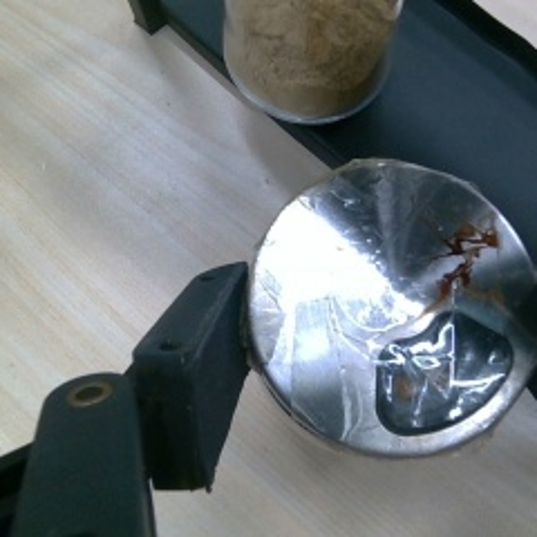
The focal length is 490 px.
At what distance from the camera does the silver-lidded jar located at 392,274 appear in mm? Format: JSON
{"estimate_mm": 87}
Planning a pinch grasp on the silver-lidded jar located at 392,274: how wide is it in mm? Format: JSON
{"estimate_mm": 49}
